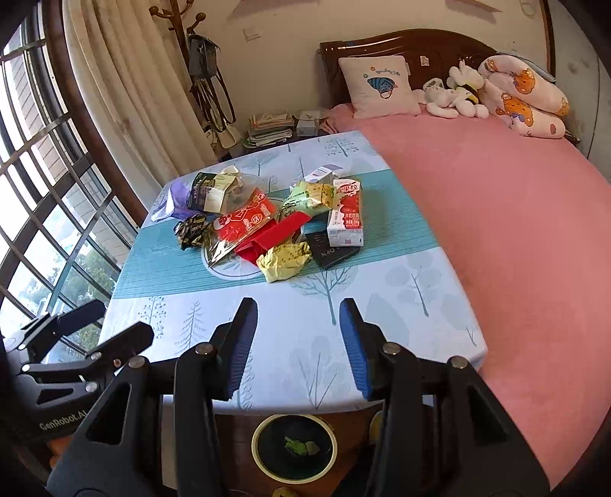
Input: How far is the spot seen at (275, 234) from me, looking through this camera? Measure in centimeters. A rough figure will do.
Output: Maybe 37cm.
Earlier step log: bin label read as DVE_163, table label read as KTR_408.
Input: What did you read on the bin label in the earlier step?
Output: DVE_163
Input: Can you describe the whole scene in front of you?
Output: You are in a bedroom, facing a table with a blue and white tree-patterned cloth and a pile of wrappers and packaging on it. A bed with pink bedding, a pillow and soft toys is on the right, and a barred window with a beige curtain is on the left. A round bin sits on the floor below the near edge of the table.
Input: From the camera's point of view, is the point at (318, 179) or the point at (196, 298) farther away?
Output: Farther: the point at (318, 179)
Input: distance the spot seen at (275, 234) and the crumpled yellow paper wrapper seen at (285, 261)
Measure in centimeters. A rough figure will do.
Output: My estimate is 5cm.
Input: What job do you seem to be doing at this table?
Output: Clearing rubbish off the table, probably into the bin.
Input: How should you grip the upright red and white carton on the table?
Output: Gently by its sides, without crushing it.
